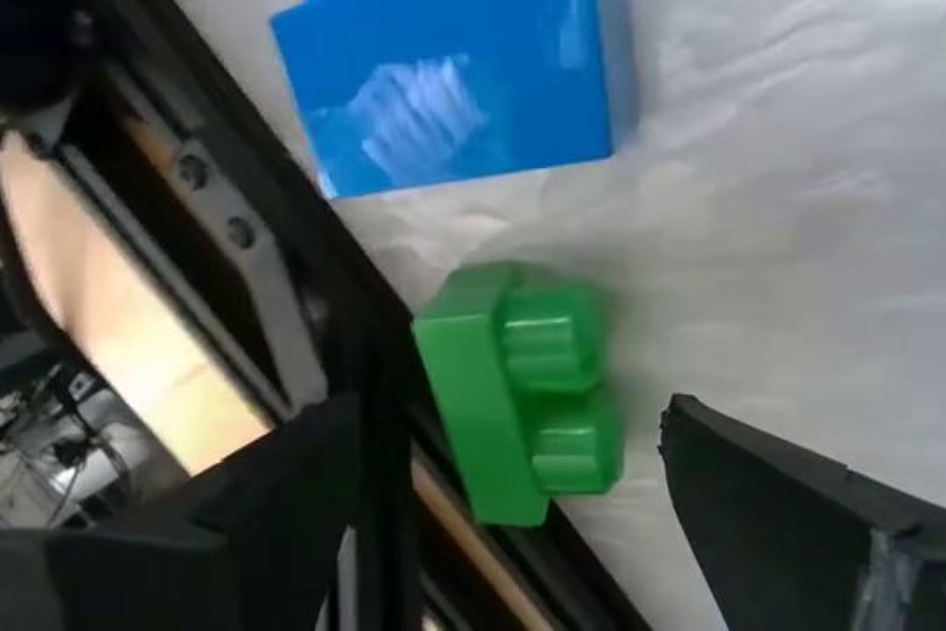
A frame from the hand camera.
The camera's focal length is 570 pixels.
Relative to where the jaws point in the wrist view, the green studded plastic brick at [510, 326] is 1.0 cm up.
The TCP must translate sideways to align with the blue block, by 0.9 cm left.
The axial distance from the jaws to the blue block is 0.9 cm.
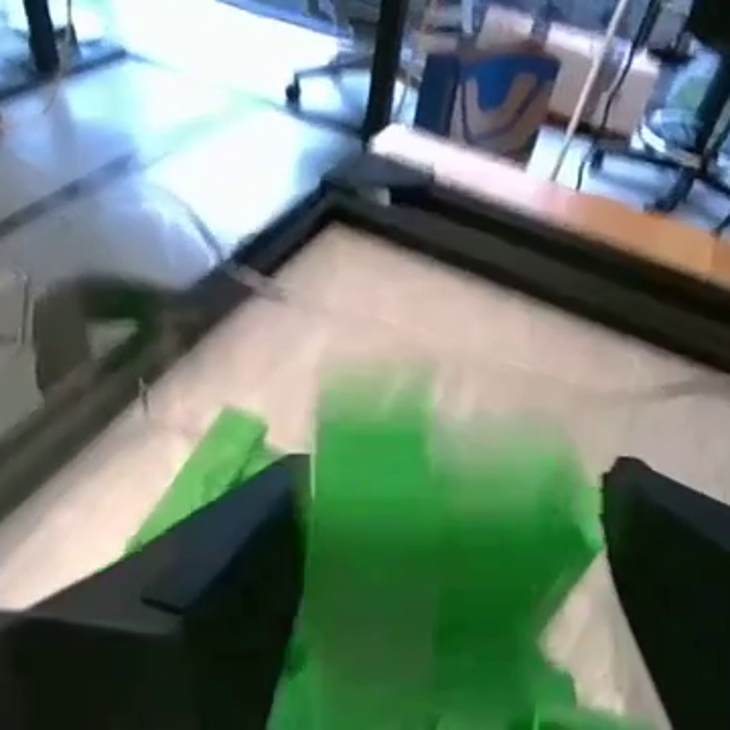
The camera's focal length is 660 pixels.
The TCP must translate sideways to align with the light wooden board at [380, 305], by 0.8 cm left.
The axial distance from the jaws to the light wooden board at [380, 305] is 27.3 cm.
